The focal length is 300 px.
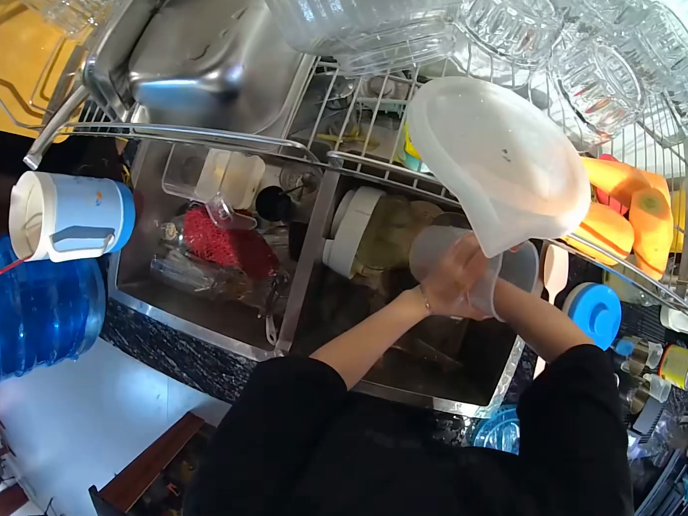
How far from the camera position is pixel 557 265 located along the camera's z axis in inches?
17.25

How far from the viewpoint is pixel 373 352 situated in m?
0.397

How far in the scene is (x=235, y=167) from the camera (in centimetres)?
63.5

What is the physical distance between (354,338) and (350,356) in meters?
0.025

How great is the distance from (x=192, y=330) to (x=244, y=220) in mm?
237

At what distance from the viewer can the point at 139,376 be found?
152.9cm

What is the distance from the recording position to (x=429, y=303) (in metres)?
0.420

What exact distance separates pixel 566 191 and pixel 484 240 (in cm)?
8.1

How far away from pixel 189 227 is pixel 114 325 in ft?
0.911

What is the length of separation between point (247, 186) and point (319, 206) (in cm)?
22.5

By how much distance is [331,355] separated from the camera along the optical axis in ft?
1.263

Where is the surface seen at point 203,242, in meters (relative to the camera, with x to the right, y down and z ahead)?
(-0.309, -0.037, 0.617)

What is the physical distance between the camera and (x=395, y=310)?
16.67 inches

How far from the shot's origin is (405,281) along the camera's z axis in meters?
0.717

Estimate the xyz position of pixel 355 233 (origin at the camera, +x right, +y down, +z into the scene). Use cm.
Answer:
(2.1, -4.4, 54.1)

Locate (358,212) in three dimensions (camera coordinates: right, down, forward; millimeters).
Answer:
(26, -84, 550)

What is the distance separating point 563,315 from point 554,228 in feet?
0.784

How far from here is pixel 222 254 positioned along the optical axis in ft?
1.995
